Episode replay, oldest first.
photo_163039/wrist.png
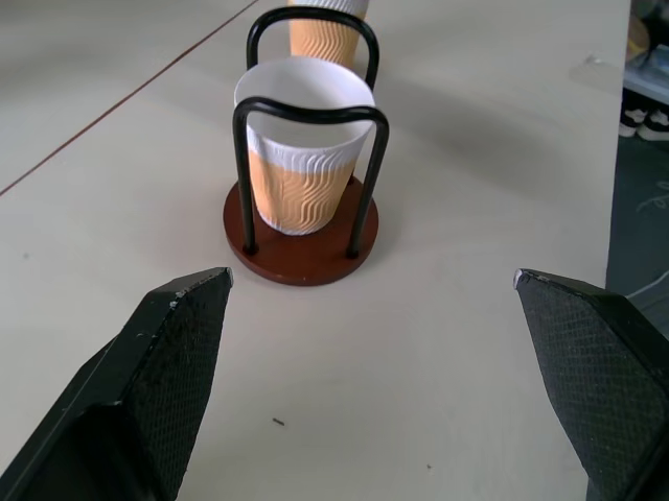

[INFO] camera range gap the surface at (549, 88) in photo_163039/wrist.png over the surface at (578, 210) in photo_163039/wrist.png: 87 mm.
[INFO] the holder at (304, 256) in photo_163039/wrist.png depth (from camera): 262 mm.
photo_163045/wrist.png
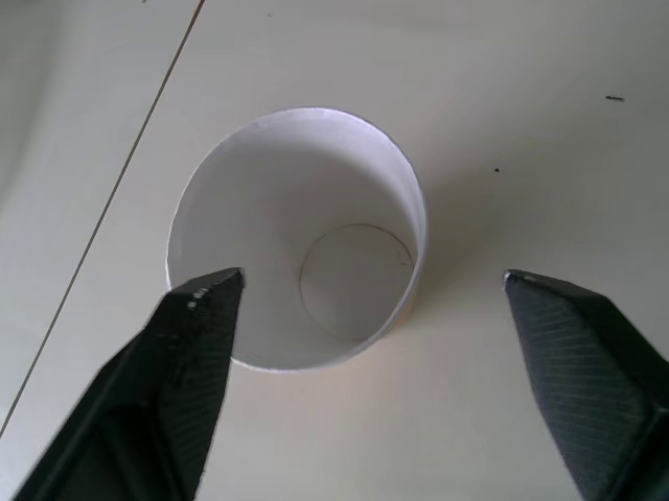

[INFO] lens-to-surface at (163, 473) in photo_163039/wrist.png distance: 67 mm.
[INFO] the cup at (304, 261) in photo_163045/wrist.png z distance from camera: 198 mm.
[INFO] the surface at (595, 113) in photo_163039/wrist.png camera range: 399 mm.
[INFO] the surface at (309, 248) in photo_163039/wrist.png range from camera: 265 mm.
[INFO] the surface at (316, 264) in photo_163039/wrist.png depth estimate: 260 mm.
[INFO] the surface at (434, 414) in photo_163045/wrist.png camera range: 169 mm.
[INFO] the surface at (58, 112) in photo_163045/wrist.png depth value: 263 mm.
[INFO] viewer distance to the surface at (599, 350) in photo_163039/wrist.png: 72 mm.
